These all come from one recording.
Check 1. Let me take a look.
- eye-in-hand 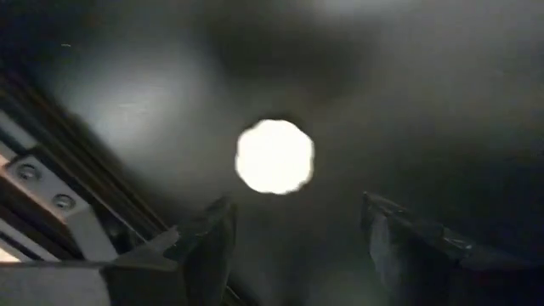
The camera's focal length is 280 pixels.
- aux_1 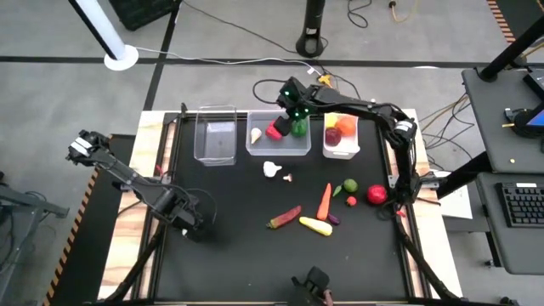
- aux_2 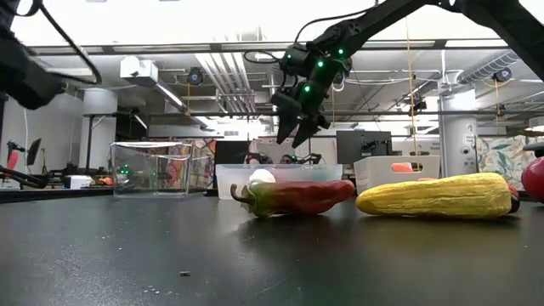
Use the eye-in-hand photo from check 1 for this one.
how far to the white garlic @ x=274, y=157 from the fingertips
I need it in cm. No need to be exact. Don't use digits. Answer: four centimetres
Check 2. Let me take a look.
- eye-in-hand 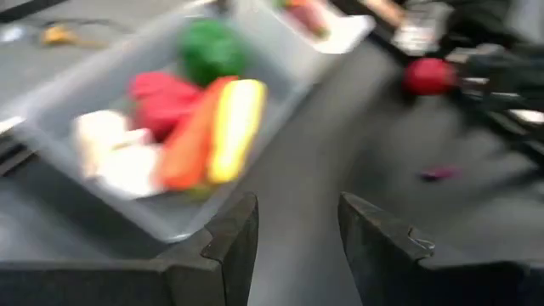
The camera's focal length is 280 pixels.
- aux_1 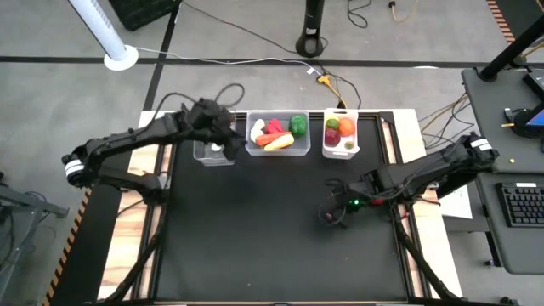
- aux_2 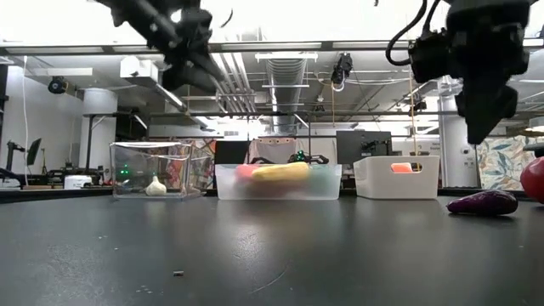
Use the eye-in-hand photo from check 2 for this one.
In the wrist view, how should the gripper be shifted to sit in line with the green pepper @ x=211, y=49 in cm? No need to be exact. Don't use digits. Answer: left by nine centimetres / up by six centimetres
